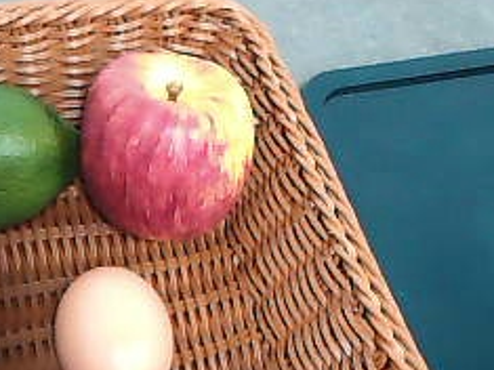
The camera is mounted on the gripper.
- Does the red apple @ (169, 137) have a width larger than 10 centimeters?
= no
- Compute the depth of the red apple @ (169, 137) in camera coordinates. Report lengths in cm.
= 35.9
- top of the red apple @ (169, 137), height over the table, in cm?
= 8.3
